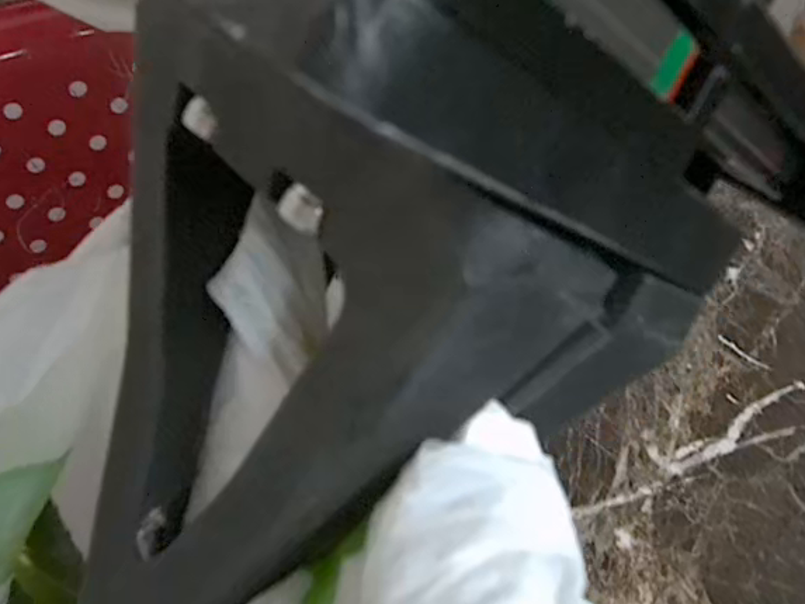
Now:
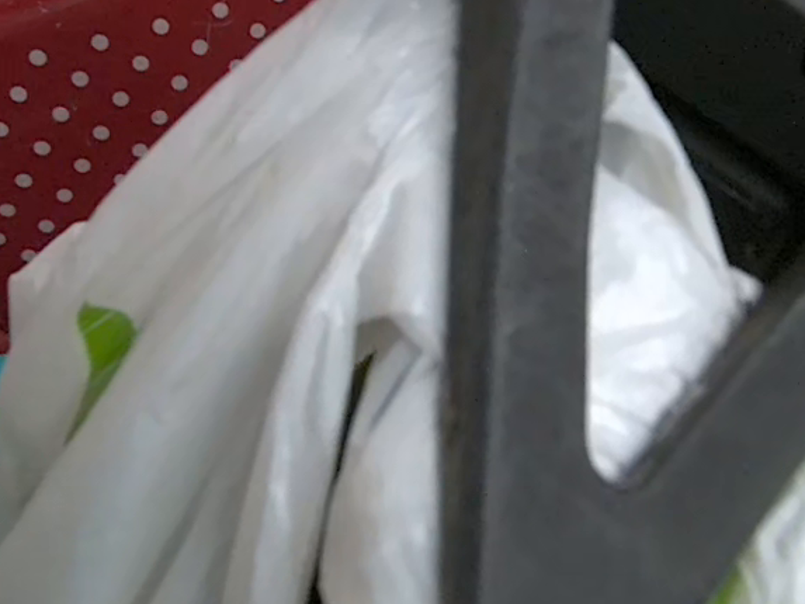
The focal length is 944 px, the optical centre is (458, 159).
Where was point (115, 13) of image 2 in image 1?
out of view
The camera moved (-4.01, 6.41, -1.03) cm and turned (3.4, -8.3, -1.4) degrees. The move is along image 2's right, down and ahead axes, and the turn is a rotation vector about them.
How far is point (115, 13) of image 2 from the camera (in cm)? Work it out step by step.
In image 1: out of view, so can't triangulate
Estimated depth: about 36.6 cm
